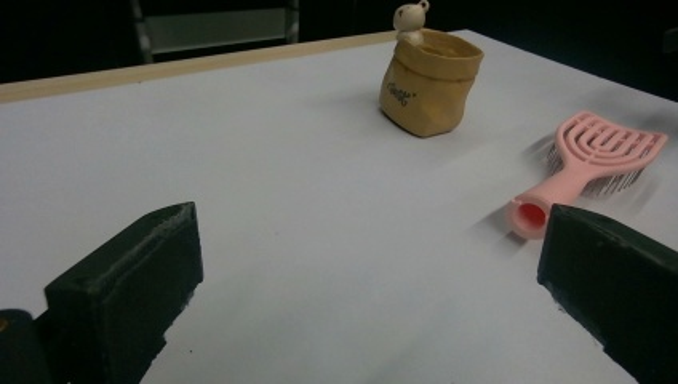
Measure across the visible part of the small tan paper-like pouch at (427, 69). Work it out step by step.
True span ≈ 7.4 cm
Endpoints: (393, 58), (471, 85)
Span in pixels = √((471 - 393)² + (85 - 58)²) = 83 px
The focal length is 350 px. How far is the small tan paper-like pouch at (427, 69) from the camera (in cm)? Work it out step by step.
Distance = focal length · true span / span in pixels = 350 · 7.4 / 83 = 31.2 cm
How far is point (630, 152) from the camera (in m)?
0.288
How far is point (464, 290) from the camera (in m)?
0.204
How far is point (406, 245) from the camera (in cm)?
22.6
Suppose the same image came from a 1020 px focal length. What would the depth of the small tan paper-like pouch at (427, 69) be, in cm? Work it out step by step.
Distance = focal length · true span / span in pixels = 1020 · 7.4 / 83 = 90.9 cm
